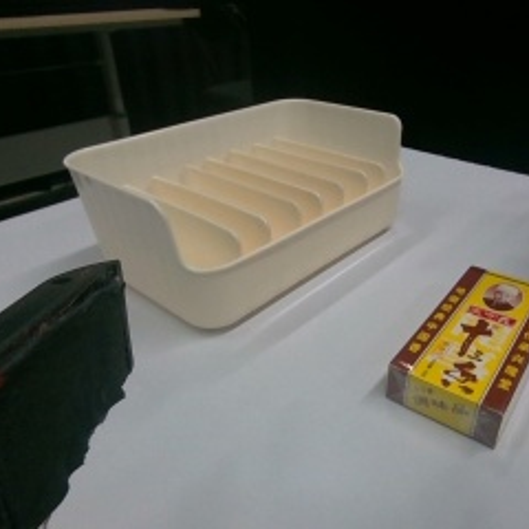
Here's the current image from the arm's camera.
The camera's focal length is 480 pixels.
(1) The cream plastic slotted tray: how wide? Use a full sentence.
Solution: From the image, the width of the cream plastic slotted tray is estimated at 24.2 cm.
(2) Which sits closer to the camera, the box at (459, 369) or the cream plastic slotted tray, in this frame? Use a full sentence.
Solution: Looking at the box at (459, 369) and the cream plastic slotted tray, what sits nearer the lens is the box.
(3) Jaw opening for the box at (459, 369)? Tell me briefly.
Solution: Width-wise, the box at (459, 369) comes in at 5.6 cm.
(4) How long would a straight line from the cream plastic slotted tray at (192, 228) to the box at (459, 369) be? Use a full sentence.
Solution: The estimated distance from the box at (459, 369) to the cream plastic slotted tray at (192, 228) is 18.4 cm.
